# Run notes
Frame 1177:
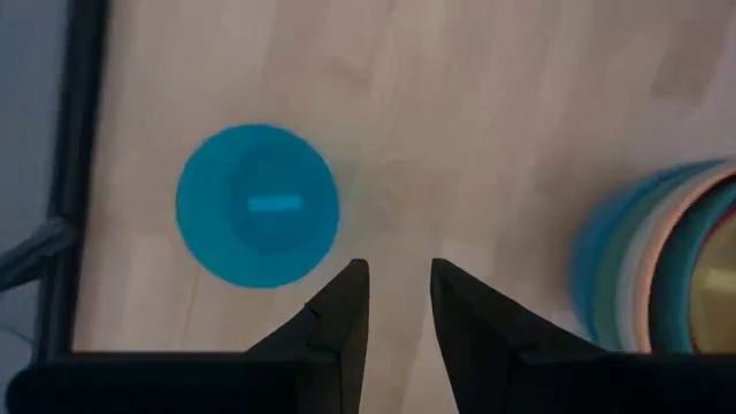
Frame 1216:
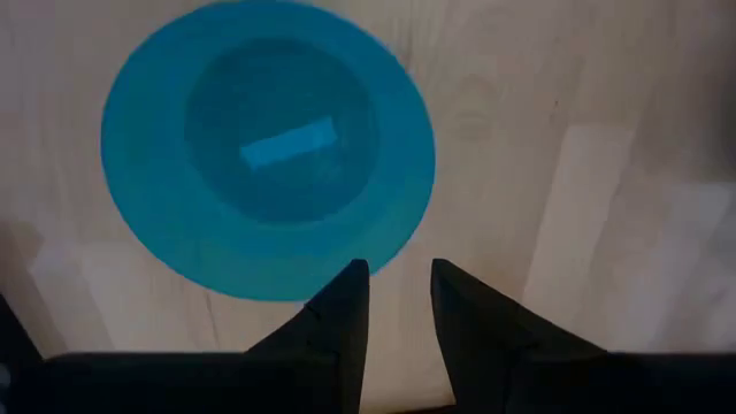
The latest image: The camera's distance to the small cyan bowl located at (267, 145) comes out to 17 cm.
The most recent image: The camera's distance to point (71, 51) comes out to 15 cm.
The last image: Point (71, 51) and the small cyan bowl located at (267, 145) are 8 cm apart.
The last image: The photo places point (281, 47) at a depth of 15 cm.
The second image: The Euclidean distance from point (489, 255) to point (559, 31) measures 13 cm.
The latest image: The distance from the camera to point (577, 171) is 21 cm.
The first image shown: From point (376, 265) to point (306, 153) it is 11 cm.
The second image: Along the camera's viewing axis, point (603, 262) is 25 cm out.
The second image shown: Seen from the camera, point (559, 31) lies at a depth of 17 cm.
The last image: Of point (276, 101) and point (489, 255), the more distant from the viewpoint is point (489, 255).
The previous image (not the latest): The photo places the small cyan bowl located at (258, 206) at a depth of 31 cm.
